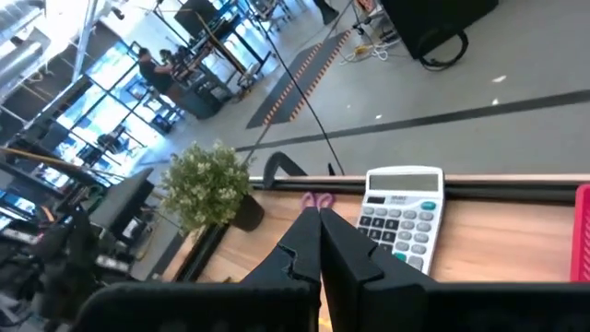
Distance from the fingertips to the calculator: 12.5 in.
